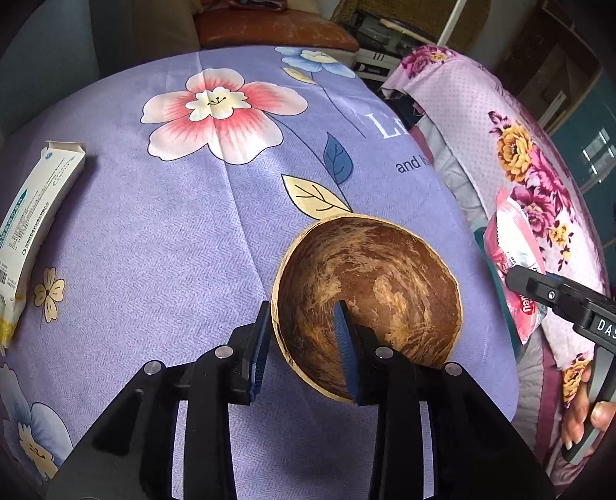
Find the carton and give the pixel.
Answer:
(35, 215)

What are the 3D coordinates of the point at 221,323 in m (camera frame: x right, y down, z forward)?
(-0.043, 0.040, 0.119)

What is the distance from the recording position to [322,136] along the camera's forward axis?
0.19m

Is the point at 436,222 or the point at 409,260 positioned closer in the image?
the point at 409,260

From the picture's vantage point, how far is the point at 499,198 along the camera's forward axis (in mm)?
120

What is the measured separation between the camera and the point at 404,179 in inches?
7.65

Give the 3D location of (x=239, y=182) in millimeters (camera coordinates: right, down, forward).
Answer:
(-43, -47, 155)

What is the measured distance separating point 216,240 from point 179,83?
0.21 metres

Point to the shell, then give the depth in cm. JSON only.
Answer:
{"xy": [370, 300], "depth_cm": 13.8}

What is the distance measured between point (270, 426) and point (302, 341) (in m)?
0.05

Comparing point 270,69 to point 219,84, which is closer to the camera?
point 219,84

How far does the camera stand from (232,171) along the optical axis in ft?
0.52

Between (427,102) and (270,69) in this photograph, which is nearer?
(270,69)

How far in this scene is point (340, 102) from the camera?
0.22 m

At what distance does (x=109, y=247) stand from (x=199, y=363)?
11.0 centimetres

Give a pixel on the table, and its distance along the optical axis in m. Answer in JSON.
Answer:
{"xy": [162, 246], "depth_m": 0.127}

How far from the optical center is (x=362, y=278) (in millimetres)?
140

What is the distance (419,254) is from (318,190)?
0.08 metres

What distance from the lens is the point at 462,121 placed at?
1.326 feet

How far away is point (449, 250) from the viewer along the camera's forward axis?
0.17 metres
